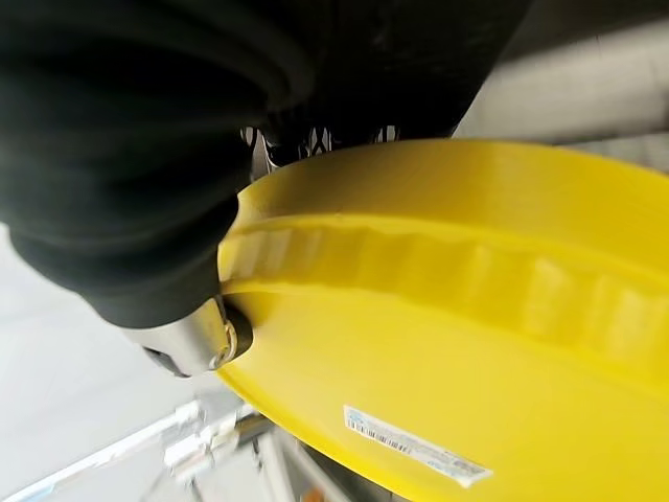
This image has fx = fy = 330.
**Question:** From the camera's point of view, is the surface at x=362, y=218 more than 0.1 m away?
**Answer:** no

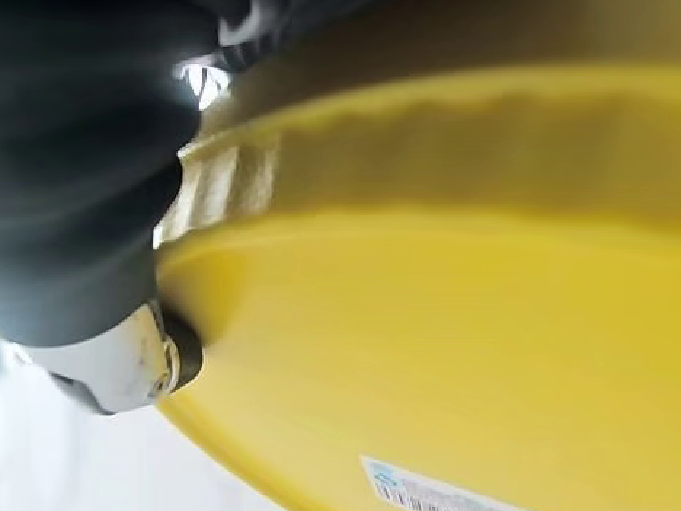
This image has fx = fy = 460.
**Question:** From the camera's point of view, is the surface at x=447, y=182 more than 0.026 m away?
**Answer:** yes

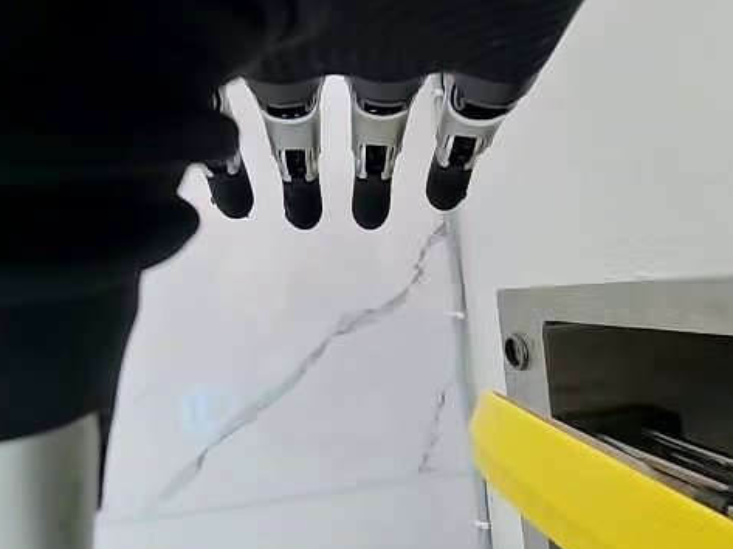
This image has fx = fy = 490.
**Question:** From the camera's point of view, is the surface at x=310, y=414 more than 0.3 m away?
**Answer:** yes

